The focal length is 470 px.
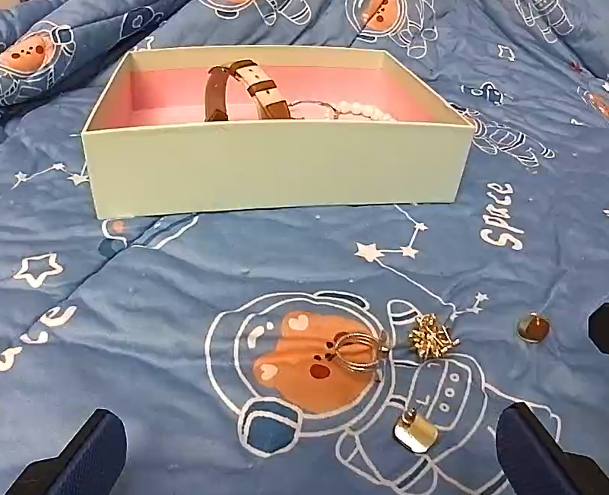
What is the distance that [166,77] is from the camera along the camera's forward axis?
12.78 inches

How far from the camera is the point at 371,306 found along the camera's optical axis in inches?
7.32

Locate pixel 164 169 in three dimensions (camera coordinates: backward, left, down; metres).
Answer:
(-0.215, 0.067, -0.038)

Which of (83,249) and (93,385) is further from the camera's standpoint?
(83,249)

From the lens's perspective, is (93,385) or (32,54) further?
(32,54)

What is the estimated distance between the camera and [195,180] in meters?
0.223

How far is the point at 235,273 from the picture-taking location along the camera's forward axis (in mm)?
197

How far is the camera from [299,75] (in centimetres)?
34.6

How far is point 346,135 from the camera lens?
0.222m

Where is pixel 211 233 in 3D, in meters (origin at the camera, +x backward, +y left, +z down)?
(-0.217, 0.044, -0.007)

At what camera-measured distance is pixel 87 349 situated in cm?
15.2

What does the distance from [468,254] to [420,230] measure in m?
0.028

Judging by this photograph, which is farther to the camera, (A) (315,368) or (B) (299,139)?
(B) (299,139)

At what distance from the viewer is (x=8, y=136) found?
28.7 centimetres

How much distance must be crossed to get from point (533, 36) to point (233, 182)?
0.459 meters

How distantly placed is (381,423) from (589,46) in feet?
1.848

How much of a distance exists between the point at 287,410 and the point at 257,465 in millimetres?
23

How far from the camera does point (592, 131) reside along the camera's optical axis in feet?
1.266

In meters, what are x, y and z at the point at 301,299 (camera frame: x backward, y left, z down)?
(-0.186, 0.001, 0.021)

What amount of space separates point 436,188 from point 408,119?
8.0 centimetres

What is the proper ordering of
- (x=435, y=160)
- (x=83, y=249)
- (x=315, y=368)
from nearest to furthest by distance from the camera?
(x=315, y=368)
(x=83, y=249)
(x=435, y=160)

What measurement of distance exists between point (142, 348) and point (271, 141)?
0.113 meters

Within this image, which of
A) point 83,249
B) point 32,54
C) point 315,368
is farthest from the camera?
point 32,54
